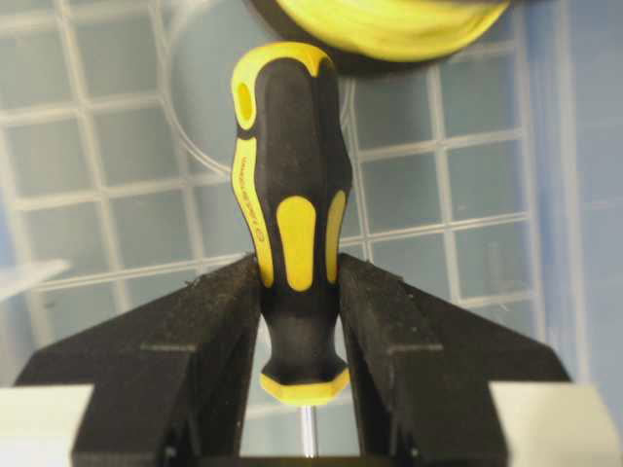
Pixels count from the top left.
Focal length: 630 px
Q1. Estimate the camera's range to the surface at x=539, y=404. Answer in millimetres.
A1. about 73 millimetres

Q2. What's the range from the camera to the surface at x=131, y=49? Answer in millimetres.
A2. about 181 millimetres

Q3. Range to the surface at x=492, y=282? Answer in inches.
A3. about 7.9 inches

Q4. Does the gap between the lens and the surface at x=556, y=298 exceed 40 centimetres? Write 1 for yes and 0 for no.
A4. 0

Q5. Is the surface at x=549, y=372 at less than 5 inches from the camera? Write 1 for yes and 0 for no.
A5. 1

